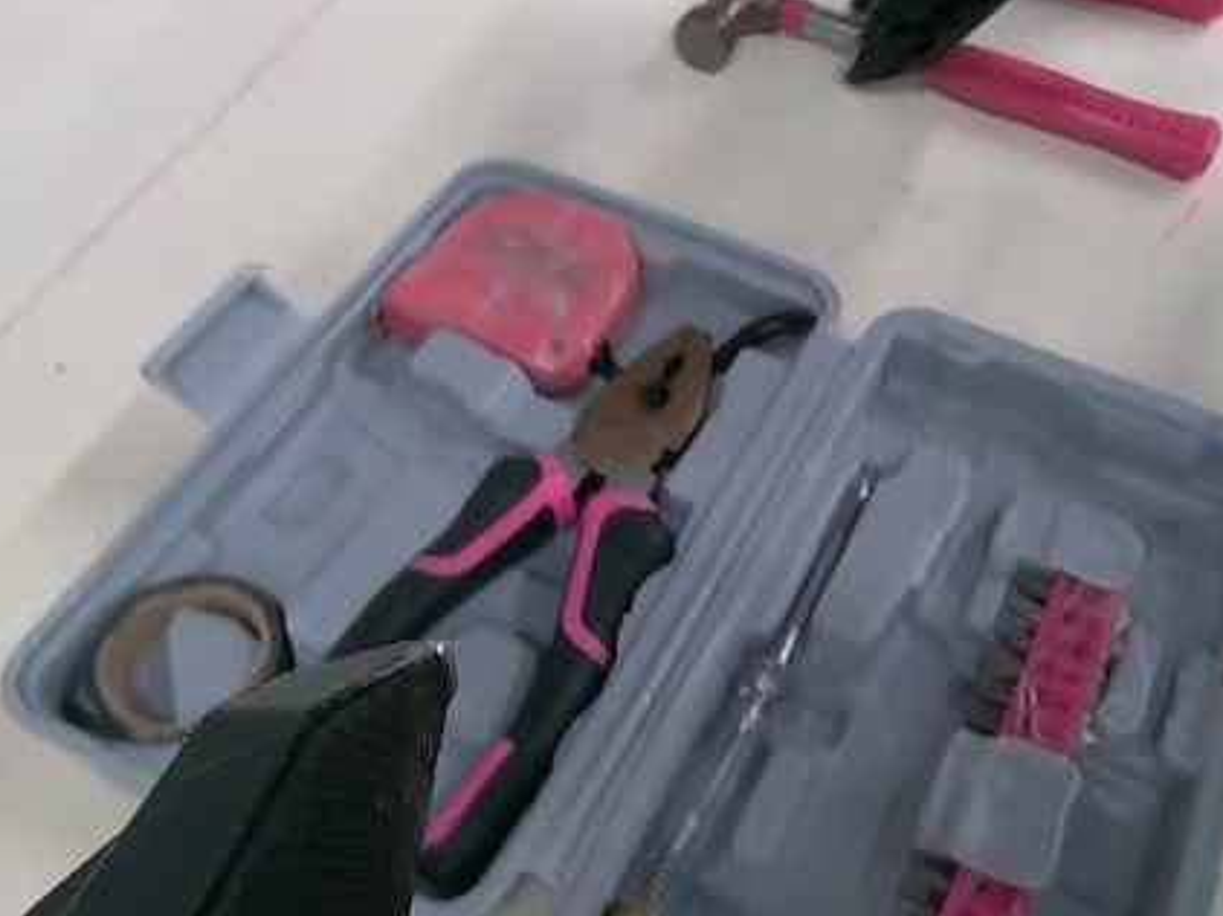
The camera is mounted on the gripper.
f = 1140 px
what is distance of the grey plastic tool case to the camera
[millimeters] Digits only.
282
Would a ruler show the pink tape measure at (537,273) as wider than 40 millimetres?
Yes.
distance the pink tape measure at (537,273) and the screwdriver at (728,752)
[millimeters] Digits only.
141
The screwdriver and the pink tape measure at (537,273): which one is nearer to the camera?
screwdriver
